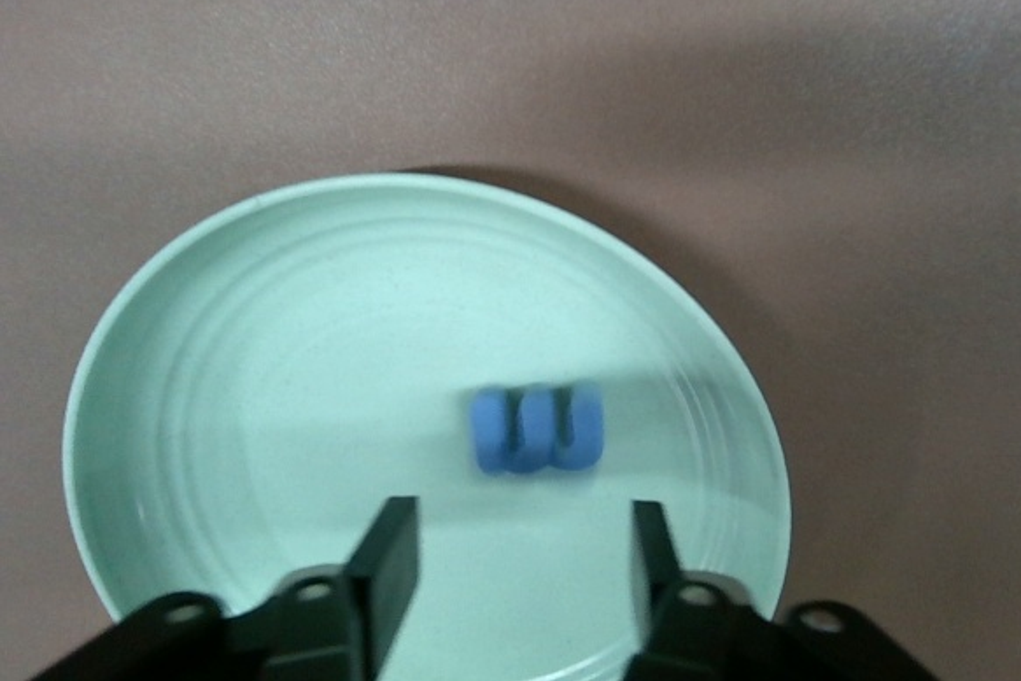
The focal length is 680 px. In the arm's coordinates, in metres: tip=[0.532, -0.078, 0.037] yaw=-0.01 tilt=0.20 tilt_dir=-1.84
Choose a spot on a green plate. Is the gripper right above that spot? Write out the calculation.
Green plate: at (277, 379)
Spot straight below the gripper: (538, 469)
Error right in the image ≈ -0.076 m
Error up in the image ≈ 0.028 m
Image right, in the arm's axes = (cos(yaw), sin(yaw)) = (cos(-0.01), sin(-0.01)) = (1.000, -0.010)
Image up, in the arm's axes = (-sin(yaw), cos(yaw)) = (0.010, 1.000)
Move = error right × image right + error up × image up = -0.076 × (1.000, -0.010) + 0.028 × (0.010, 1.000) = (-0.076, 0.029) m
Goal = tip + move = (0.532, -0.078) + (-0.076, 0.029) = (0.456, -0.049) m
Distance to move = √((-0.076)² + 0.029²) = 0.081 m
Lined up (within 0.02 m)? 0.081 ≥ 0.02, so no
